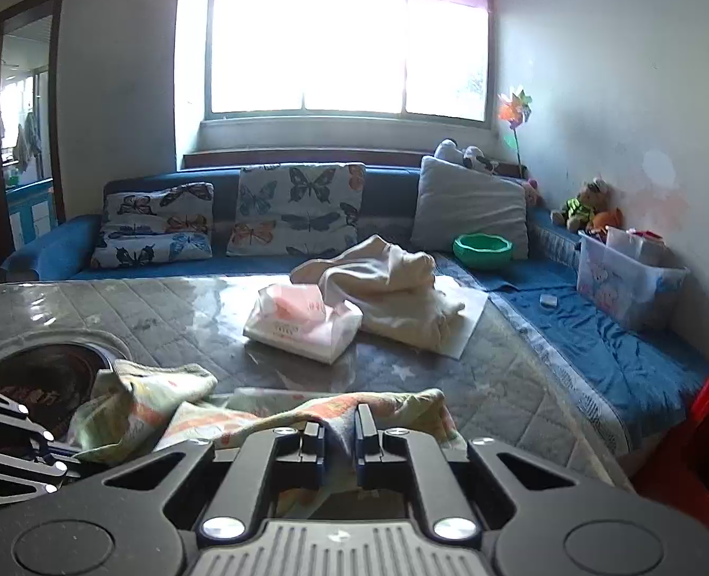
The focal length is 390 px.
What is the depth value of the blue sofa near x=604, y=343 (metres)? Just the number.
1.06
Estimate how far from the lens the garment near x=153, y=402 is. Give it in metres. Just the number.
0.23
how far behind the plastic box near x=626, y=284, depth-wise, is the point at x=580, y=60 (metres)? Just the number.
0.43
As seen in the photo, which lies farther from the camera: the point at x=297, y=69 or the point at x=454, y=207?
point at x=297, y=69
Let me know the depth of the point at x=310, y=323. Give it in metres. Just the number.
0.41
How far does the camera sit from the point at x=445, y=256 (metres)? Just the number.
1.79
